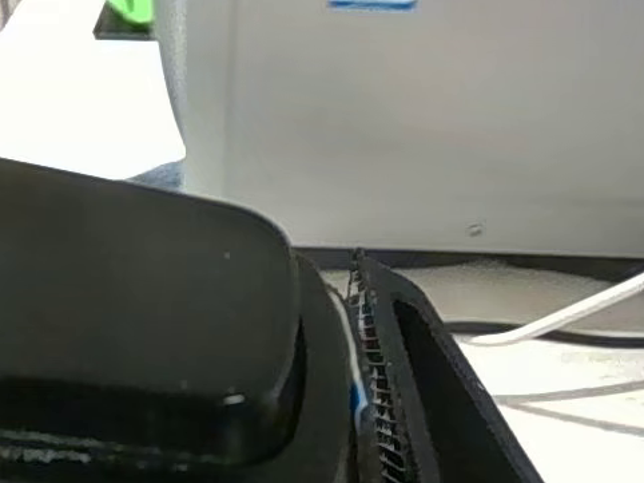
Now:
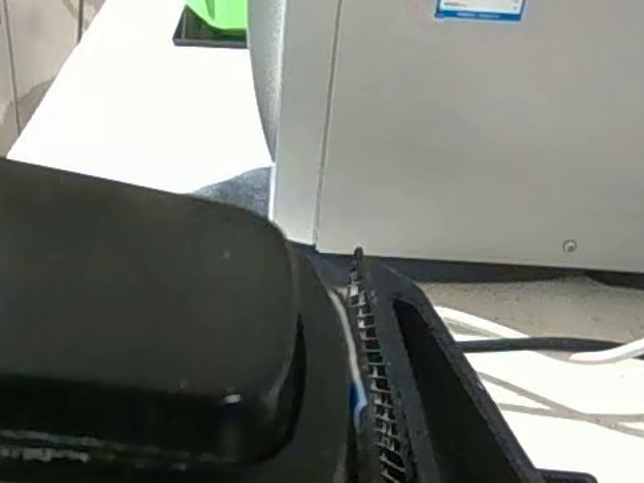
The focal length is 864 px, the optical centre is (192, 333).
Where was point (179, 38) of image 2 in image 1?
[100, 32]
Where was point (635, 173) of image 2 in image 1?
[533, 157]
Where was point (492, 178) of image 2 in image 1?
[396, 166]
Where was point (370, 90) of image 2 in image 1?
[272, 81]
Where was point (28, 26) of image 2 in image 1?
out of view
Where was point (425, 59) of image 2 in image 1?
[324, 49]
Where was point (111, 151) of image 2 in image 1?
[29, 148]
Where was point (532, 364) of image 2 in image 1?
hidden
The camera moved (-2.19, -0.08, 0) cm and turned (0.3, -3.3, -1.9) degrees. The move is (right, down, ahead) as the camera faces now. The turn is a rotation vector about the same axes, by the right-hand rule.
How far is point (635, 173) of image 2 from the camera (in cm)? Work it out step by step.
In image 1: (533, 157)
Lens distortion: small
With the camera's turn undone = (533, 157) rotated by (-0.3, 3.3, 1.9) degrees = (597, 170)
Shift in x = 597 - 635 = -38 px
Pixels from centre = 597 - 192 = 405 px
Depth = (focal length × move right - pixels from centre × move ahead) / shift = (864 × (-2.19) - 405 × 0) / (-38) = (-1892.16 - 0) / (-38) = -1892.16 / (-38) = 49.8 cm
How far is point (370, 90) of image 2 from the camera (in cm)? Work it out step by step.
In image 1: (272, 81)
Lens distortion: small
With the camera's turn undone = (272, 81) rotated by (-0.3, 3.3, 1.9) degrees = (331, 88)
Shift in x = 331 - 370 = -39 px
Pixels from centre = 331 - 192 = 139 px
Depth = (focal length × move right - pixels from centre × move ahead) / shift = (864 × (-2.19) - 139 × 0) / (-39) = (-1892.16 - 0) / (-39) = -1892.16 / (-39) = 48.5 cm
